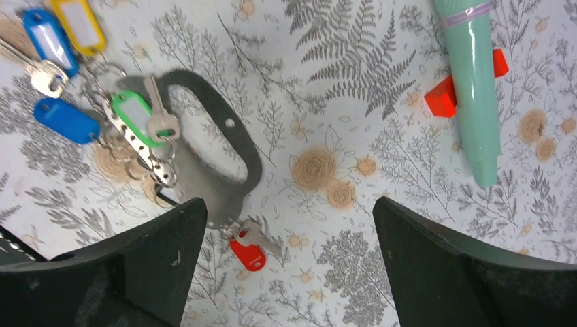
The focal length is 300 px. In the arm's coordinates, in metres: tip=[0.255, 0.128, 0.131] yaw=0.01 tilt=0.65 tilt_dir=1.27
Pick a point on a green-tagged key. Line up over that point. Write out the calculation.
Green-tagged key: pixel (130, 107)
Spot straight below the gripper: (259, 151)
Gap right in the image ≈ -0.101 m
Gap up in the image ≈ 0.043 m
Image right, in the arm's axes = (cos(yaw), sin(yaw)) = (cos(0.01), sin(0.01)) = (1.000, 0.010)
Image up, in the arm's axes = (-sin(yaw), cos(yaw)) = (-0.010, 1.000)
Move = gap right × image right + gap up × image up = -0.101 × (1.000, 0.010) + 0.043 × (-0.010, 1.000) = (-0.101, 0.042) m
Goal = tip + move = (0.255, 0.128) + (-0.101, 0.042) = (0.154, 0.170) m
Distance to move = √((-0.101)² + 0.042²) = 0.109 m
Already lined up (within 0.02 m)? 0.109 ≥ 0.02, so no
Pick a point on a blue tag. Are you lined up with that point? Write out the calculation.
Blue tag: pixel (56, 115)
Spot straight below the gripper: (259, 151)
Gap right in the image ≈ -0.155 m
Gap up in the image ≈ 0.038 m
Image right, in the arm's axes = (cos(yaw), sin(yaw)) = (cos(0.01), sin(0.01)) = (1.000, 0.010)
Image up, in the arm's axes = (-sin(yaw), cos(yaw)) = (-0.010, 1.000)
Move = gap right × image right + gap up × image up = -0.155 × (1.000, 0.010) + 0.038 × (-0.010, 1.000) = (-0.155, 0.036) m
Goal = tip + move = (0.255, 0.128) + (-0.155, 0.036) = (0.100, 0.164) m
Distance to move = √((-0.155)² + 0.036²) = 0.159 m
Lined up (within 0.02 m)? 0.159 ≥ 0.02, so no
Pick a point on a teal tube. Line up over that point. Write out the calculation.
Teal tube: pixel (467, 34)
Spot straight below the gripper: (259, 151)
Gap right in the image ≈ 0.179 m
Gap up in the image ≈ 0.101 m
Image right, in the arm's axes = (cos(yaw), sin(yaw)) = (cos(0.01), sin(0.01)) = (1.000, 0.010)
Image up, in the arm's axes = (-sin(yaw), cos(yaw)) = (-0.010, 1.000)
Move = gap right × image right + gap up × image up = 0.179 × (1.000, 0.010) + 0.101 × (-0.010, 1.000) = (0.178, 0.103) m
Goal = tip + move = (0.255, 0.128) + (0.178, 0.103) = (0.433, 0.231) m
Distance to move = √(0.178² + 0.103²) = 0.206 m
Already lined up (within 0.02 m)? 0.206 ≥ 0.02, so no
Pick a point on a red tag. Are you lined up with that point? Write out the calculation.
Red tag: pixel (249, 253)
Spot straight below the gripper: (259, 151)
Gap right in the image ≈ -0.015 m
Gap up in the image ≈ -0.104 m
Image right, in the arm's axes = (cos(yaw), sin(yaw)) = (cos(0.01), sin(0.01)) = (1.000, 0.010)
Image up, in the arm's axes = (-sin(yaw), cos(yaw)) = (-0.010, 1.000)
Move = gap right × image right + gap up × image up = -0.015 × (1.000, 0.010) + (-0.104) × (-0.010, 1.000) = (-0.014, -0.104) m
Goal = tip + move = (0.255, 0.128) + (-0.014, -0.104) = (0.241, 0.024) m
Distance to move = √((-0.014)² + (-0.104)²) = 0.105 m
Lined up (within 0.02 m)? 0.105 ≥ 0.02, so no
